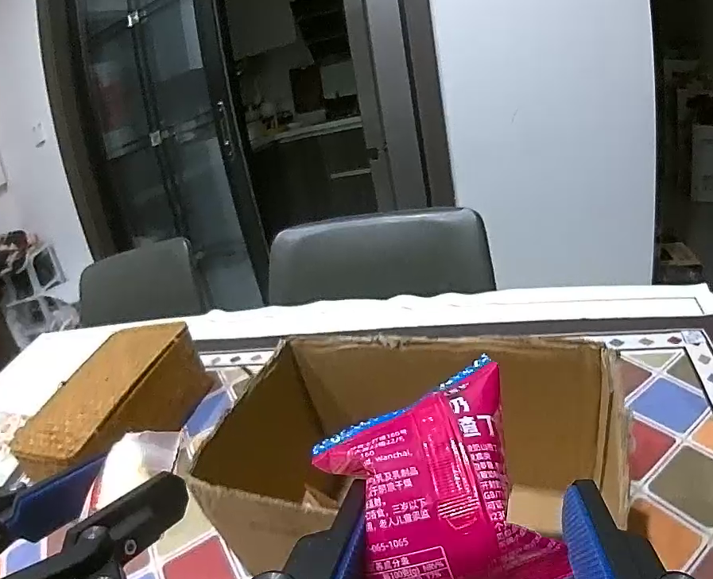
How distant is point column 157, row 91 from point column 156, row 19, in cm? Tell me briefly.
From point column 156, row 19 to point column 157, row 91 it is 29 centimetres.

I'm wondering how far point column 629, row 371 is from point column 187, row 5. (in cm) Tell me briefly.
Measured in 3D, the distance from point column 187, row 5 to point column 629, row 371 is 177 centimetres.

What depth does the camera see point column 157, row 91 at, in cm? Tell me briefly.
Looking through the camera, point column 157, row 91 is about 166 centimetres away.

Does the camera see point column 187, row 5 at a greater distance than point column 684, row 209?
No

